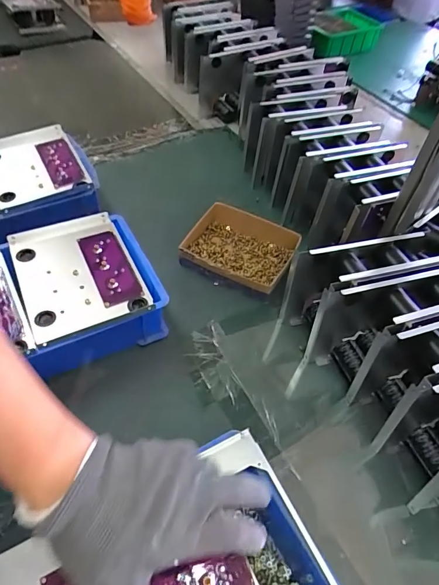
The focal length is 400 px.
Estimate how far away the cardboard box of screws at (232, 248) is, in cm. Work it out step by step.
Edges: (192, 226), (288, 267)
Actual size ≈ 17.7 cm
Size in pixels = √((288 - 192)² + (267 - 226)²) = 104 px
Distance from the camera = focal length · actual size / size in pixels = 400 · 17.7 / 104 = 68.1 cm
